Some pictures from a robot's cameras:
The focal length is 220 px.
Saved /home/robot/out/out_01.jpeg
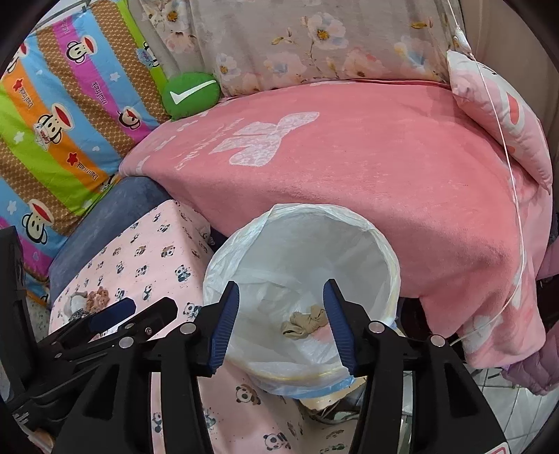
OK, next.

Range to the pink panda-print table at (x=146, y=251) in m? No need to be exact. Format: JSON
{"value_m": 0.39}
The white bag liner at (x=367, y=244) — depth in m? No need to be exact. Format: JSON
{"value_m": 0.28}
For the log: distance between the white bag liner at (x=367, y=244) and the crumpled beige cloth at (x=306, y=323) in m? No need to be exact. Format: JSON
{"value_m": 0.22}
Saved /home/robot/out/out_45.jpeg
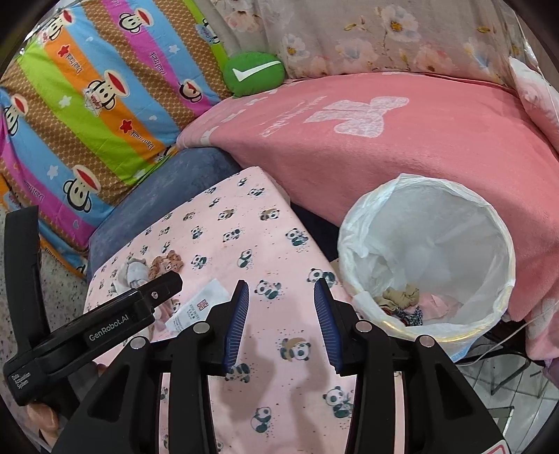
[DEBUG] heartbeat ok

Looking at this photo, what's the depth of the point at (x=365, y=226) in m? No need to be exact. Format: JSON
{"value_m": 0.27}
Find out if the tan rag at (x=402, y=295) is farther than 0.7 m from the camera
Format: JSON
{"value": false}
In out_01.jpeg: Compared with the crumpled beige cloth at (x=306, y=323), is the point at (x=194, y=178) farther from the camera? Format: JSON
{"value": true}
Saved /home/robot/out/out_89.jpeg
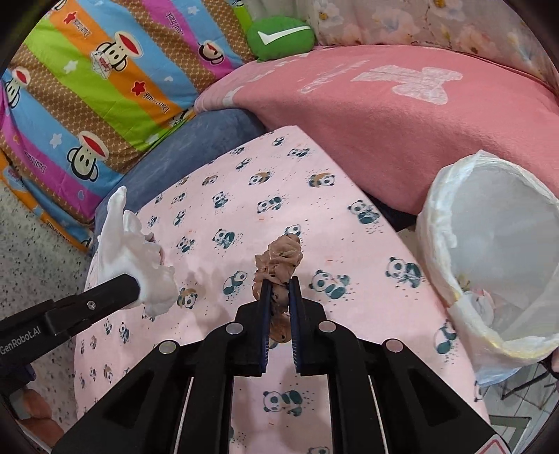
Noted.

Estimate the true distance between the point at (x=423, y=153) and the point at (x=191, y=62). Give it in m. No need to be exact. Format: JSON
{"value_m": 0.99}
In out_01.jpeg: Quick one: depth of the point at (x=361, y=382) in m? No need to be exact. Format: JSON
{"value_m": 0.34}
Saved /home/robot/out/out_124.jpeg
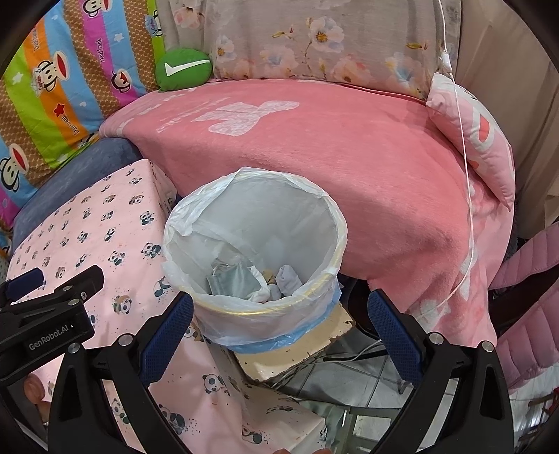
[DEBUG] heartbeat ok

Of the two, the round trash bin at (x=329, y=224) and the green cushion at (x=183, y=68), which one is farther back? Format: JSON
{"value": "green cushion"}
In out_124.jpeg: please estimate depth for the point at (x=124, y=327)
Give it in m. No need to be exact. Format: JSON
{"value_m": 0.19}
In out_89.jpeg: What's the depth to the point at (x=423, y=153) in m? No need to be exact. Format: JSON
{"value_m": 0.27}
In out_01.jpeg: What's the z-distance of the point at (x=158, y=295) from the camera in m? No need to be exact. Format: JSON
{"value_m": 0.31}
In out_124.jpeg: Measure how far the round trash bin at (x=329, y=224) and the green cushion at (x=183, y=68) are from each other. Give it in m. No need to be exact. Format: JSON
{"value_m": 1.23}
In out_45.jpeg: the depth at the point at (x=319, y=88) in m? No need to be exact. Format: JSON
{"value_m": 0.70}
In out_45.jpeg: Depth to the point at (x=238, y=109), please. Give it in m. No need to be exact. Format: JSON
{"value_m": 0.84}
